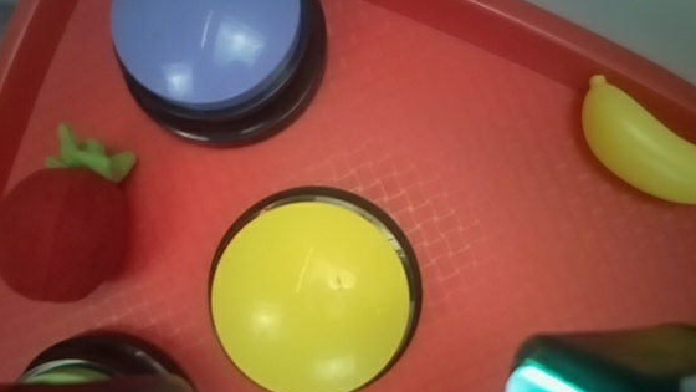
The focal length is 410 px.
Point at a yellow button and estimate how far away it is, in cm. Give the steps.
Position in the image: (312, 298)
Edge pixels: (215, 326), (406, 273)
Apparent span = √((406 − 215)² + (326 − 273)²) = 198 px
Physical span ≈ 6.9 cm
Depth = focal length × physical span / apparent span = 410 × 6.9 / 198 = 14.3 cm
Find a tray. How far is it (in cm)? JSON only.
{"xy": [443, 117], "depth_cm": 17.7}
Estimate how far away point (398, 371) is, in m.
0.178
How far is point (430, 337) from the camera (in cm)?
17.8
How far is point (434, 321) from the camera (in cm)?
17.8
